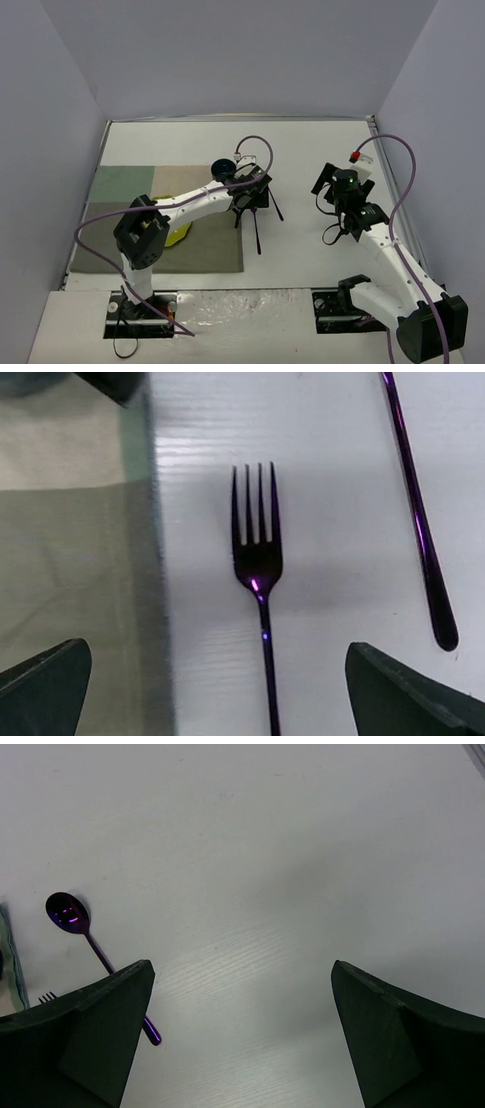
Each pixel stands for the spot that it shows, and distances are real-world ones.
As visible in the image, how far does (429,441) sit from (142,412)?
0.425 ft

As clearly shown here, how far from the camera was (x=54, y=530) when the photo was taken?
198 mm

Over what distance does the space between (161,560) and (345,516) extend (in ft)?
0.288

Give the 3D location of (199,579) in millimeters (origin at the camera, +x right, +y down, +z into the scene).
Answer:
(-20, 12, 213)

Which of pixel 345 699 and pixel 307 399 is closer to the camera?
pixel 307 399

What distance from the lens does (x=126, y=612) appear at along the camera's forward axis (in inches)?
8.17

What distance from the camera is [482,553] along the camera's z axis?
0.227 m

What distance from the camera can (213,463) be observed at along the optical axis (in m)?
0.206

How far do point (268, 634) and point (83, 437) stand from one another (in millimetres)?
121

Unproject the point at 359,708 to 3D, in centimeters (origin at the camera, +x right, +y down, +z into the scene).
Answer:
(3.4, 4.4, 12.8)

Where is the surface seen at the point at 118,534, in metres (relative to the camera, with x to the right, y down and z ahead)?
(-0.055, -0.008, 0.202)

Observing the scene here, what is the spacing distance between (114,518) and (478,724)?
0.164m

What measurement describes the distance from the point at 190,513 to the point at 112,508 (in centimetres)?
3.4

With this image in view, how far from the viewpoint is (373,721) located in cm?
11.6

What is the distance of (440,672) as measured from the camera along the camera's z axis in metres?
0.234

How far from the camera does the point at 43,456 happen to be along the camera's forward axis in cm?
19.3

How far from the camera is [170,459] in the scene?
0.204 m

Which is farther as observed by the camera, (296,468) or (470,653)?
(470,653)

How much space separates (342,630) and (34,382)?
6.88 inches

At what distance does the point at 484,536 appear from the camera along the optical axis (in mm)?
226
